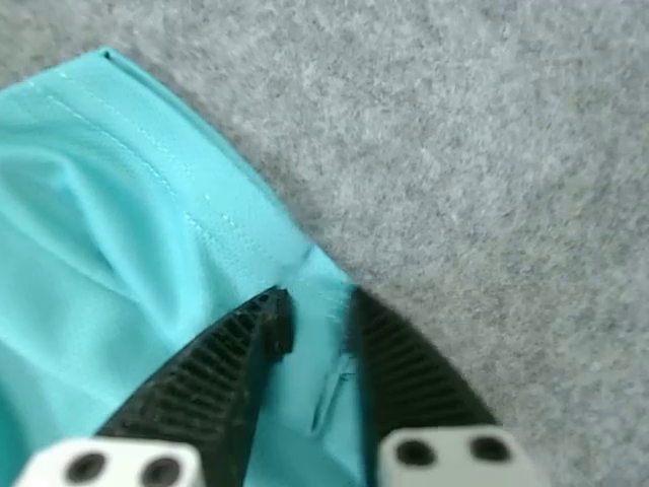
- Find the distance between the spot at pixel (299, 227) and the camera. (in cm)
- 12.5 centimetres
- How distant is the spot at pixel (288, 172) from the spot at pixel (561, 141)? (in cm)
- 7.2 centimetres
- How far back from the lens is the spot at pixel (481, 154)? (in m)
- 0.123 metres
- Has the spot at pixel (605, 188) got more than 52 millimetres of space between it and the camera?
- yep
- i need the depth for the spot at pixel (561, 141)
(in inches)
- 4.8 inches
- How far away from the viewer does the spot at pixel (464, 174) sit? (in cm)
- 12.4 centimetres
